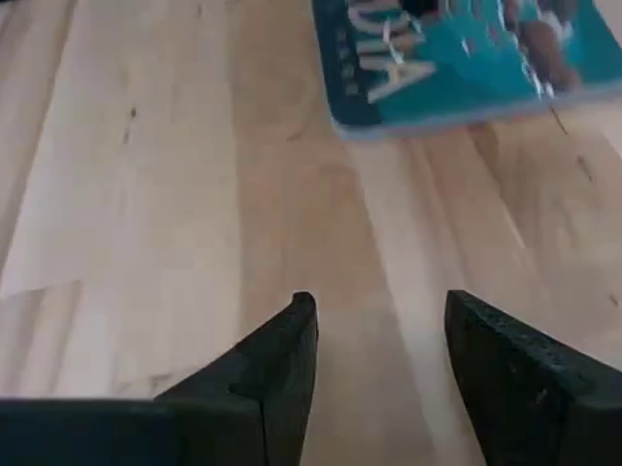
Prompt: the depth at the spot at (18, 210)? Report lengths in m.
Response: 0.175

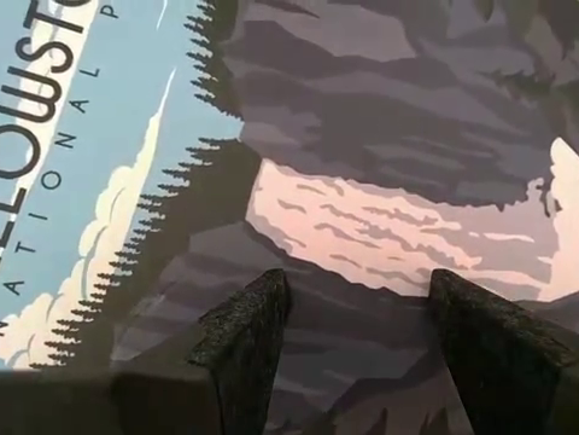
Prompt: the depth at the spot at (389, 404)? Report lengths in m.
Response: 0.105

